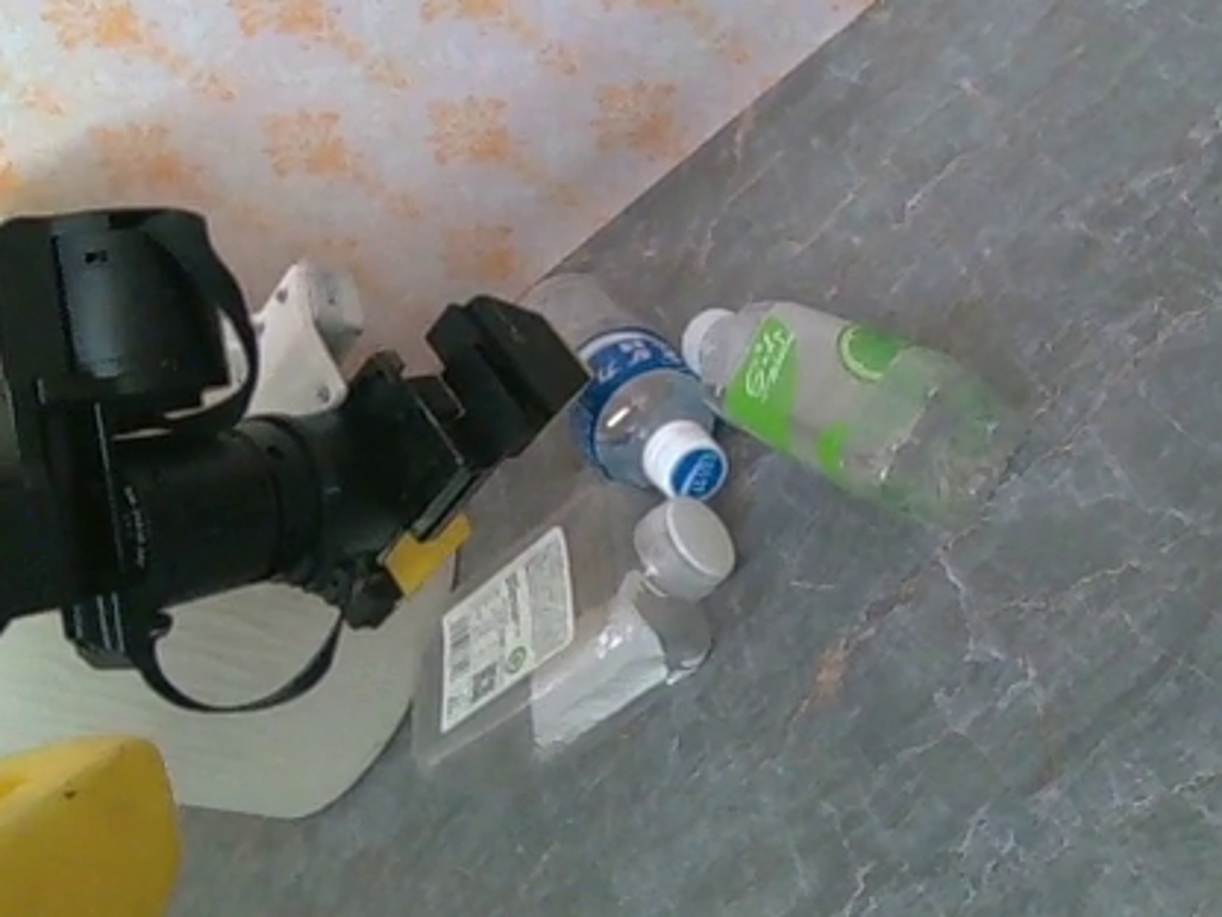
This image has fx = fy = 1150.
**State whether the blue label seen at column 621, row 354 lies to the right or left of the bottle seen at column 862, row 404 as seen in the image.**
left

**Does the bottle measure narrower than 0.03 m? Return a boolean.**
false

